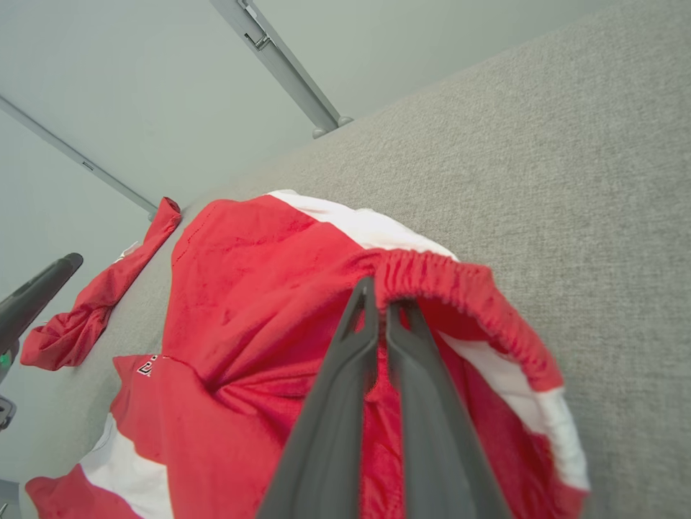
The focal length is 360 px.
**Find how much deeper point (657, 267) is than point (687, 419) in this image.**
It's 0.022 m farther away.

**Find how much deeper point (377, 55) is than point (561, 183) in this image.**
It's 0.432 m farther away.

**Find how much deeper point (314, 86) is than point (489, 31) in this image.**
It's 0.190 m farther away.

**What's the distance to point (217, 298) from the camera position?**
The depth is 0.248 m.

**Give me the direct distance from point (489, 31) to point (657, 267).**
I get 0.507 m.

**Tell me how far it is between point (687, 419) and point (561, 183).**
roughly 0.095 m

